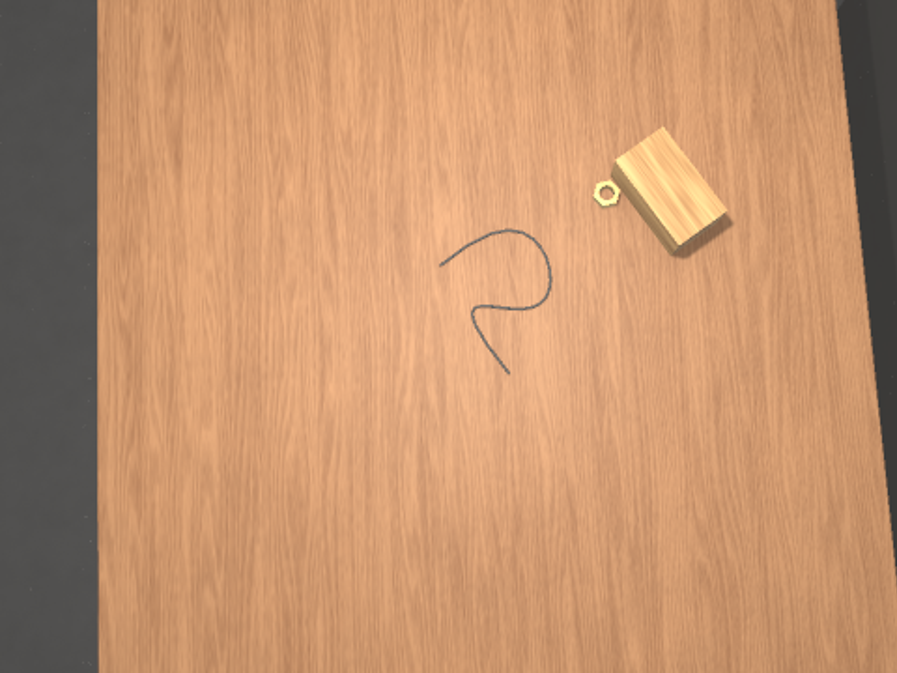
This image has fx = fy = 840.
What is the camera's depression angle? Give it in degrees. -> 81°
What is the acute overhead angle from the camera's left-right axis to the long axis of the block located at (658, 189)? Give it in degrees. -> 55°
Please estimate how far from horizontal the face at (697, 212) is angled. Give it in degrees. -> 0°
